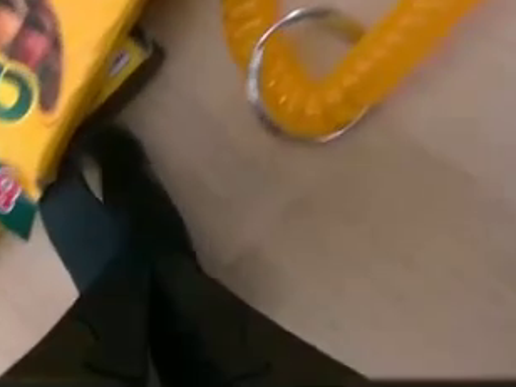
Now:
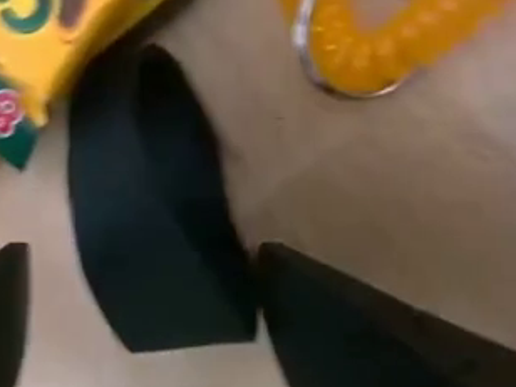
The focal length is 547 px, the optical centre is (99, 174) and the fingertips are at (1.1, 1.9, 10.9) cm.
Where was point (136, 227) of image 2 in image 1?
[128, 284]
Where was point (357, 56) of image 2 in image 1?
[308, 105]
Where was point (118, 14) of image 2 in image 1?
[90, 93]
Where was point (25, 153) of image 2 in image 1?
[27, 224]
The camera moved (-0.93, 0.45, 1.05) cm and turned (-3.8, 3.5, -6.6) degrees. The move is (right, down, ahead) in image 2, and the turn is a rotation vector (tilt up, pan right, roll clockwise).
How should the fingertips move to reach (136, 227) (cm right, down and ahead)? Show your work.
In image 1: (128, 284)
Lens distortion: small
Without the rotation = (128, 284) rotated by (3.8, -3.5, 6.6) degrees = (84, 247)
Disparity in x = 84 − 136 = -52 px
Pixels from centre = 84 − 99 = -15 px
Depth = (focal length × move right − pixels from centre × move ahead) ÷ disparity = (547 × (-0.93) − (-15) × 1.05) ÷ (-52) = (-508.71 − (-15.75)) ÷ (-52) = -492.96 ÷ (-52) = 9.5 cm
Right of the camera = (x − centre x) × depth ÷ focal length = (136 − 99) × 9.5 ÷ 547 = 0.6 cm
Down from the camera = (y − centre y) × depth ÷ focal length = (227 − 174) × 9.5 ÷ 547 = 0.9 cm
From the fingertips = (right, down, depth) − fingertips = (0.6, 0.9, 9.5) − (1.1, 1.9, 10.9) = (-0.5, -1.0, -1.4) cm
Would the fingertips close on that exact spot? maybe
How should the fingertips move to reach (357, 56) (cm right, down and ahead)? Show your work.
In image 1: (308, 105)
Lens distortion: small
Without the rotation = (308, 105) rotated by (3.8, -3.5, 6.6) degrees = (281, 92)
Disparity in x = 281 − 357 = -76 px
Pixels from centre = 281 − 99 = 182 px
Depth = (focal length × move right − pixels from centre × move ahead) ÷ disparity = (547 × (-0.93) − 182 × 1.05) ÷ (-76) = (-508.71 − 191.1) ÷ (-76) = -699.81 ÷ (-76) = 9.2 cm
Right of the camera = (x − centre x) × depth ÷ focal length = (357 − 99) × 9.2 ÷ 547 = 4.3 cm
Down from the camera = (y − centre y) × depth ÷ focal length = (56 − 174) × 9.2 ÷ 547 = -2.0 cm
From the fingertips = (right, down, depth) − fingertips = (4.3, -2.0, 9.2) − (1.1, 1.9, 10.9) = (3.2, -3.9, -1.7) cm
Would the fingertips close on that exact spot? no
